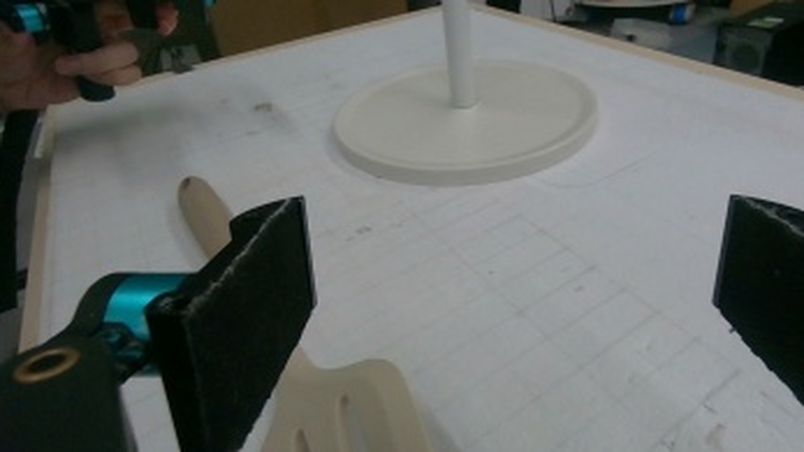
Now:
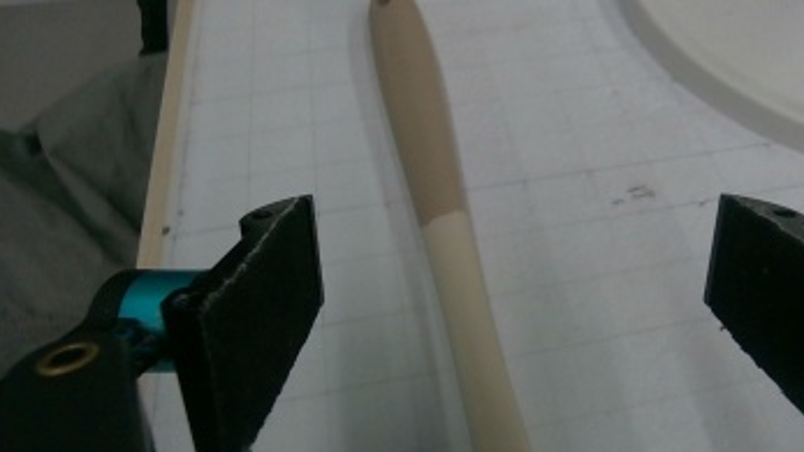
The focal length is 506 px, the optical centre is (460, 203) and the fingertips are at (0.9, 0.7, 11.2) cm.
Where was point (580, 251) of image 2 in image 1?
[329, 267]
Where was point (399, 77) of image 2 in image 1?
[199, 217]
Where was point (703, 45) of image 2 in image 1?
[386, 155]
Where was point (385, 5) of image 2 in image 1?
[186, 189]
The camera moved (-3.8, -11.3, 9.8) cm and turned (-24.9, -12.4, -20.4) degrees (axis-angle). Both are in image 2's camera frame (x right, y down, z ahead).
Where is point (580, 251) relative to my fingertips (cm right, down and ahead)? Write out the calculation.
Same point in image 1: (329, 267)
Lens distortion: small
With the camera's turn undone = (329, 267) rotated by (24.9, 12.4, 20.4) degrees = (463, 15)
Shift in y = 15 − 251 = -236 px
Pixels from centre = 15 − 203 = -188 px
Depth = (focal length × move down − pixels from centre × move ahead) / shift = (506 × (-11.3) − (-188) × 9.8) / (-236) = (-5717.8 − (-1842.4)) / (-236) = -3875.4 / (-236) = 16.4 cm
Right of the camera = (x − centre x) × depth / focal length = (580 − 460) × 16.4 / 506 = 3.9 cm
Down from the camera = (y − centre y) × depth / focal length = (251 − 203) × 16.4 / 506 = 1.6 cm
Offset = (right, down, depth) − fingertips = (3.9, 1.6, 16.4) − (0.9, 0.7, 11.2) = (3.0, 0.9, 5.2) cm
Between the fingers? no
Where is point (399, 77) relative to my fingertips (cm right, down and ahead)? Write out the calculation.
Same point in image 1: (199, 217)
Lens distortion: small
With the camera's turn undone = (199, 217) rotated by (24.9, 12.4, 20.4) degrees = (354, -83)
Shift in y = -83 − 77 = -160 px
Pixels from centre = -83 − 203 = -286 px
Depth = (focal length × move down − pixels from centre × move ahead) / shift = (506 × (-11.3) − (-286) × 9.8) / (-160) = (-5717.8 − (-2802.8)) / (-160) = -2915 / (-160) = 18.2 cm
Right of the camera = (x − centre x) × depth / focal length = (399 − 460) × 18.2 / 506 = -2.2 cm
Down from the camera = (y − centre y) × depth / focal length = (77 − 203) × 18.2 / 506 = -4.5 cm
Offset = (right, down, depth) − fingertips = (-2.2, -4.5, 18.2) − (0.9, 0.7, 11.2) = (-3.1, -5.2, 7.0) cm
Between the fingers? no
